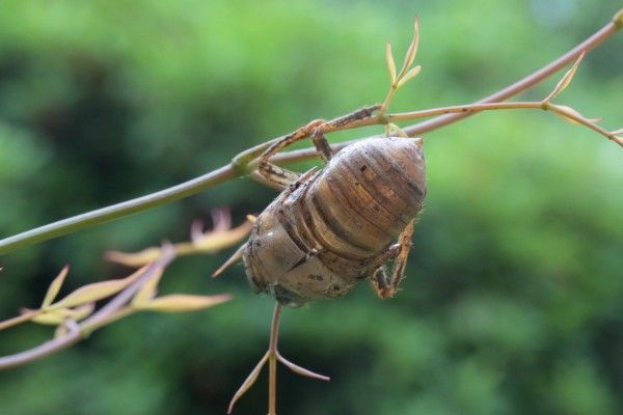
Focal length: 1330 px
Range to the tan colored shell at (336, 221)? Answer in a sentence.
From where the picture was taken, the tan colored shell at (336, 221) is about 17.3 cm away.

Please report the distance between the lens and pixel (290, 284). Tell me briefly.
The photo places pixel (290, 284) at a depth of 19.0 cm.

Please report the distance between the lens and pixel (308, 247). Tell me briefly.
The depth of pixel (308, 247) is 18.3 cm.

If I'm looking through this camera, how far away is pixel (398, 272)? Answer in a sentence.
Seen from the camera, pixel (398, 272) lies at a depth of 19.1 cm.

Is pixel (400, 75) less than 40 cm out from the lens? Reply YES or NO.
YES

